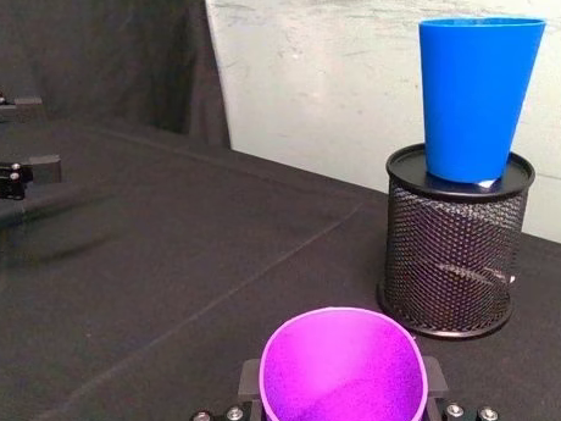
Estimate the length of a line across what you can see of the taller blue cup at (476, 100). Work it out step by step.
True size ≈ 5.0 cm
Edge pixels: (423, 100), (522, 100)
Apparent size = 522 - 423 = 99 px
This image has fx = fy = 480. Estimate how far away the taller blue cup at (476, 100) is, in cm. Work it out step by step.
Depth = focal length * true size / apparent size = 480 * 5.0 / 99 = 24.2 cm
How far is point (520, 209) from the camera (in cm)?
26.6
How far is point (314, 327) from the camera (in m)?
0.168
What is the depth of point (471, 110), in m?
0.245
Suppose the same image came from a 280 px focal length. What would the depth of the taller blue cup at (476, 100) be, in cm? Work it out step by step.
Depth = focal length * true size / apparent size = 280 * 5.0 / 99 = 14.1 cm
